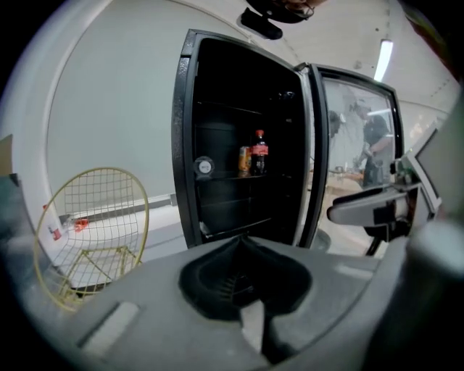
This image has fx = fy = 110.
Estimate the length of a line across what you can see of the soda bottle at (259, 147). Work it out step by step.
True size: about 16.7 cm
Edges: (259, 130), (259, 174)
Apparent size = 174 - 130 = 44 px
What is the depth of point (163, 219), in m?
0.59
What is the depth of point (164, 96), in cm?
56.1
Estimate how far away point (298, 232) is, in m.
0.34
